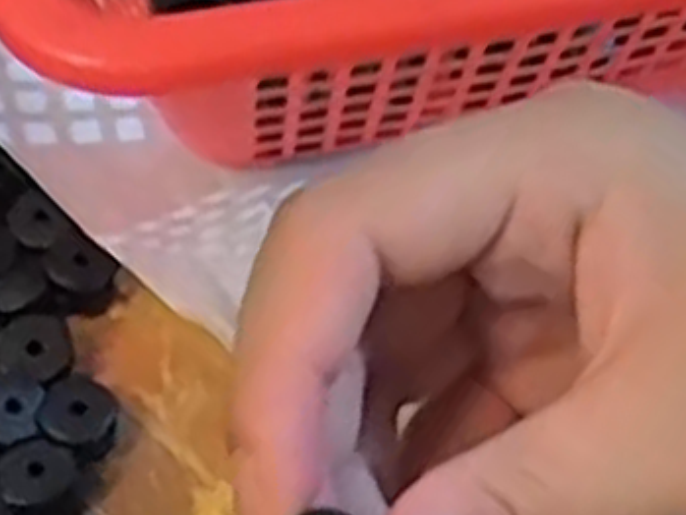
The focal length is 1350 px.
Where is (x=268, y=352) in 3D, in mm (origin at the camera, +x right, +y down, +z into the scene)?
(-10, 12, 175)

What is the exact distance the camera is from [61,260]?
25.6 cm

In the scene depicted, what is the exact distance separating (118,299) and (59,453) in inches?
1.45

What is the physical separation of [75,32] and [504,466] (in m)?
0.090

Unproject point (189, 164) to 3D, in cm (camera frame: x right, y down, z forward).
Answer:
(-3.1, -1.9, 27.4)

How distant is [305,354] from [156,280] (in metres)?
0.086

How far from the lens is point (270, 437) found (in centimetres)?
17.4

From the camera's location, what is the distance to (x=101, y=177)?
0.868 feet

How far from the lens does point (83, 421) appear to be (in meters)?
0.241

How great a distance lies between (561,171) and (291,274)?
1.56 inches

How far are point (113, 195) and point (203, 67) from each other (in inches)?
2.69

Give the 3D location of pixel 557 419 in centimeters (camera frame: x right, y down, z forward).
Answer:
(2.8, 2.2, 18.0)

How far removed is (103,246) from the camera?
25.7 cm

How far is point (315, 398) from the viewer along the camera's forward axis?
0.177 meters

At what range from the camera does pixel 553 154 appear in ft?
0.607

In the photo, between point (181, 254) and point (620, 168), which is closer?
point (620, 168)

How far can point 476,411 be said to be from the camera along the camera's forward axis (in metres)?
0.224

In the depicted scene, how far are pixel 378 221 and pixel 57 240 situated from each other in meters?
0.096

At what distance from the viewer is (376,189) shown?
0.604ft

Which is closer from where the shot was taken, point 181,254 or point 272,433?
point 272,433
